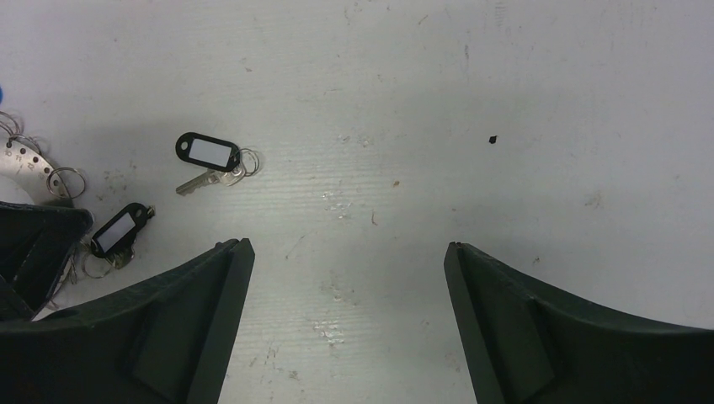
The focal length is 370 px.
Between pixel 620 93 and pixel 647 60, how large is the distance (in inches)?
1.10

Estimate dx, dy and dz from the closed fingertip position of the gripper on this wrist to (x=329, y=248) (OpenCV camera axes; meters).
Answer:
(-0.014, 0.014, 0.103)

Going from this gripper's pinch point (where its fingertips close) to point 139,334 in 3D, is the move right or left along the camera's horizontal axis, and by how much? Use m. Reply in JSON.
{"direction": "left", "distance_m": 0.039}

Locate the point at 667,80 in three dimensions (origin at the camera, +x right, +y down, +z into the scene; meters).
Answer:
(0.206, -0.080, 0.238)

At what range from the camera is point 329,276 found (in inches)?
9.94

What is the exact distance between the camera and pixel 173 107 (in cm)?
26.3

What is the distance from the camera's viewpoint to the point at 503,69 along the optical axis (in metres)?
0.25

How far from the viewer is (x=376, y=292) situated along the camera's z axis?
250 mm

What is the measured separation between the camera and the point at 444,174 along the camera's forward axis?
24.8 centimetres

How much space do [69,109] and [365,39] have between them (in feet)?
0.74

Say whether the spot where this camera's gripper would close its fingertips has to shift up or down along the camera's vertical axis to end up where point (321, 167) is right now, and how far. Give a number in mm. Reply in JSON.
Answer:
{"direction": "up", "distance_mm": 42}

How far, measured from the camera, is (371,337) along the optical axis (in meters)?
0.25

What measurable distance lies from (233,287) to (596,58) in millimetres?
265

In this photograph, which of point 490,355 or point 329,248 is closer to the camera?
point 490,355

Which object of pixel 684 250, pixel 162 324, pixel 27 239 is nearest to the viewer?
pixel 162 324

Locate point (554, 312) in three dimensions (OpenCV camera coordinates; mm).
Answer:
(40, 22, 73)

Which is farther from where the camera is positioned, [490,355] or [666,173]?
[666,173]

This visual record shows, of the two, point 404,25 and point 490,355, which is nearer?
point 490,355

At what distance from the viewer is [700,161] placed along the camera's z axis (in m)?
0.24

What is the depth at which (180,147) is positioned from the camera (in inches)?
10.25

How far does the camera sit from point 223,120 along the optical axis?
0.26 meters

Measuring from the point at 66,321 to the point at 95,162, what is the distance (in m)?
0.25

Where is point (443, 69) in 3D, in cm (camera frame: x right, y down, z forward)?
(6.1, -9.0, 24.9)

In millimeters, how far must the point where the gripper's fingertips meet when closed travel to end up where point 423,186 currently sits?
115

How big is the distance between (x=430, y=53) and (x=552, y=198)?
128 millimetres

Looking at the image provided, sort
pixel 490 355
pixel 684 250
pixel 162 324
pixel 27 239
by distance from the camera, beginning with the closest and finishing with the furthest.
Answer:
pixel 162 324 → pixel 490 355 → pixel 27 239 → pixel 684 250

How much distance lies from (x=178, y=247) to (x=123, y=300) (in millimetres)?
195
